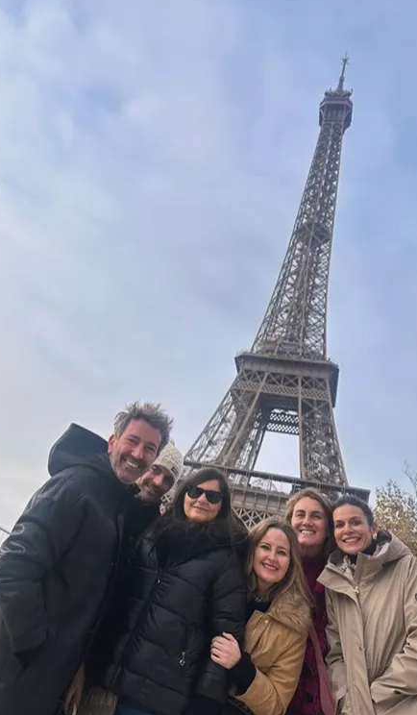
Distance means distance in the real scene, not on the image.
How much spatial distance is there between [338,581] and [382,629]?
0.34 m

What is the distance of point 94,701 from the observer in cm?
255

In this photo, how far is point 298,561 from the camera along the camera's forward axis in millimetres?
3057

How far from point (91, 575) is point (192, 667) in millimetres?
670

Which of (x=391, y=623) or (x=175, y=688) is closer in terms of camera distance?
(x=175, y=688)

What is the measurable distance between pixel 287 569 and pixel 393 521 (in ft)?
37.9

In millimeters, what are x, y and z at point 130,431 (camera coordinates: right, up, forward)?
(-444, -424, 2935)

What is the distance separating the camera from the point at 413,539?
12.0 metres

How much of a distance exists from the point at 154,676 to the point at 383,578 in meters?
1.45

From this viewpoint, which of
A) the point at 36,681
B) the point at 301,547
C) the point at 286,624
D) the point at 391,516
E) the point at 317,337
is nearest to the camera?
the point at 36,681

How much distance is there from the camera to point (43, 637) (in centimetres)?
219

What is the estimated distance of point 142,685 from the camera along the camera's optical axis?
2.42 m

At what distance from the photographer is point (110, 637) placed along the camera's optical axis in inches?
103

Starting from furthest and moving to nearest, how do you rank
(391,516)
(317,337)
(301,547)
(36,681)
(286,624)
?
(317,337) → (391,516) → (301,547) → (286,624) → (36,681)

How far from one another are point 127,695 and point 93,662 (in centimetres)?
29

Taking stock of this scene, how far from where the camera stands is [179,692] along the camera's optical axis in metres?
2.43

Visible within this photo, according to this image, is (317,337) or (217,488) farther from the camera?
(317,337)

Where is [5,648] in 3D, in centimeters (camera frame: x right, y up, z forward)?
(-87, -125, 219)

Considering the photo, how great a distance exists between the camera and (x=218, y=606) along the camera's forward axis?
2.61 metres

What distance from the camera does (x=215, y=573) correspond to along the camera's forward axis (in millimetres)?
2666

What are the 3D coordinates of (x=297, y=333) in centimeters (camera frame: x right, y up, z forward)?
(567, 147, 3340)

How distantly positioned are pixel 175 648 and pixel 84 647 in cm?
44

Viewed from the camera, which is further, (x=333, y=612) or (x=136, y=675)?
(x=333, y=612)
